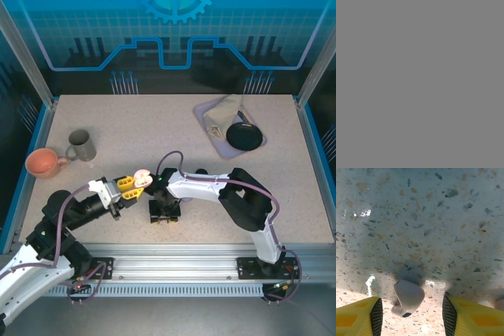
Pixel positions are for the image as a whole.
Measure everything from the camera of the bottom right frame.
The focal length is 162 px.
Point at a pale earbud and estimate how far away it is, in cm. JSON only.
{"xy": [408, 296], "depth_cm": 7.9}
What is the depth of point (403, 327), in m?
0.114
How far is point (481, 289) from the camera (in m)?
0.083
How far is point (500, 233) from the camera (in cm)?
6.4
